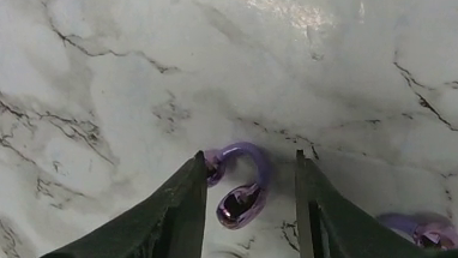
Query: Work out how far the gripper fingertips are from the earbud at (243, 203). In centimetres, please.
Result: 1.5 cm
